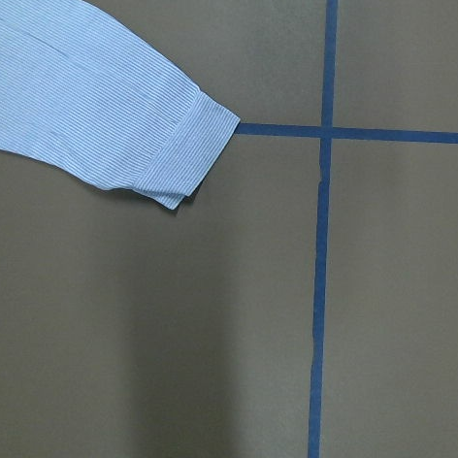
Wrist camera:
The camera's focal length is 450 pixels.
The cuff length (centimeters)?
10.1

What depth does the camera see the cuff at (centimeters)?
39.1

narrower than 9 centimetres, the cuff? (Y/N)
Y.

